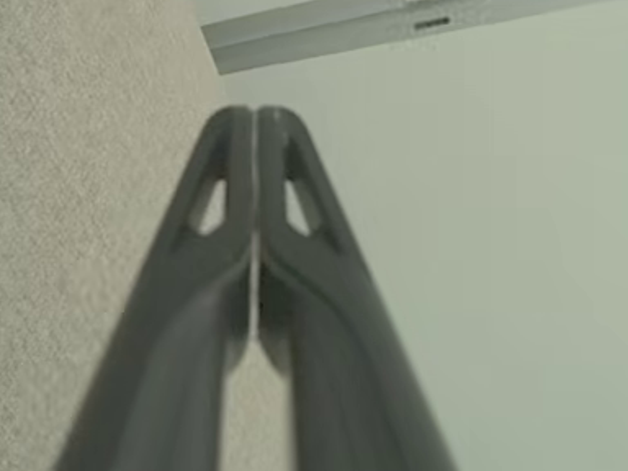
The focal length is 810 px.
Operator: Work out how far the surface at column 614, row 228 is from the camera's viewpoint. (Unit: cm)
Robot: I'd say 94.4 cm.
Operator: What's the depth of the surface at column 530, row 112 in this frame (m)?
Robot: That's 0.850 m.
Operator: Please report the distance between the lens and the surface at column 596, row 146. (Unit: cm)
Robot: I'd say 87.1 cm.
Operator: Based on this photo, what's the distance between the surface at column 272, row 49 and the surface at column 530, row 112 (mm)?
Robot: Around 278 mm.
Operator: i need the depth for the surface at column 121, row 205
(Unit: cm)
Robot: Looks like 31.5 cm.
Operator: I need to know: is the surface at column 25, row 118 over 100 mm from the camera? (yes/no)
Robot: yes
